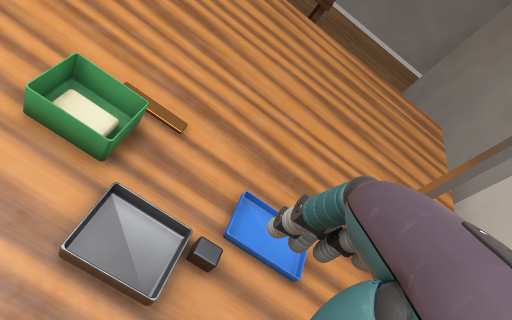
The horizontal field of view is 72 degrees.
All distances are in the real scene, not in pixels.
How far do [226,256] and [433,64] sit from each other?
4.269 meters

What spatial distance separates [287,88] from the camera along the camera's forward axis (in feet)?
3.649

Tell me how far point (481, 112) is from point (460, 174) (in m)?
1.998

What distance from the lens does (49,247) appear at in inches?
20.68

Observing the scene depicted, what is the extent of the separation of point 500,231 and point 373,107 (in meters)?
0.756

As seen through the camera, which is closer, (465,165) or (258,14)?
(465,165)

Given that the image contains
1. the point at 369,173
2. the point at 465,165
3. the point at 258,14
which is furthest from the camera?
the point at 258,14

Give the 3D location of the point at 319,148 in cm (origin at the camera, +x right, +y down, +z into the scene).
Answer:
(18.4, -3.3, 102.8)

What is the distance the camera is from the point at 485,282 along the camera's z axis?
0.076 meters

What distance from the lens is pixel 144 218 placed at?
62.4 cm

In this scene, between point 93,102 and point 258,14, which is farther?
point 258,14

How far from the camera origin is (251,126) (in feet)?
3.019

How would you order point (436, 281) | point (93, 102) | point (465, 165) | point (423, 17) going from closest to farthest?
point (436, 281) < point (465, 165) < point (93, 102) < point (423, 17)

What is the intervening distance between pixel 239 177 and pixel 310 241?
59.0 centimetres

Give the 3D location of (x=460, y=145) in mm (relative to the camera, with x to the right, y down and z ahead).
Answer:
(1205, -85, 2089)

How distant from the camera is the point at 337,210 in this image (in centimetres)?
14.8

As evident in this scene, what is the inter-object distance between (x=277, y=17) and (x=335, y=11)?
111.63 inches

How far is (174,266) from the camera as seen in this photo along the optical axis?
1.882 ft

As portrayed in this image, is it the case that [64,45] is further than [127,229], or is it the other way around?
[64,45]

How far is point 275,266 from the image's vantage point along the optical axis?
70.2 cm

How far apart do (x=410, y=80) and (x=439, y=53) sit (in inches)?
20.39

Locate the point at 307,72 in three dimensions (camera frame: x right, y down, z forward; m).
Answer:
(0.180, -0.305, 1.238)

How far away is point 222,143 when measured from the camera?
0.831 m
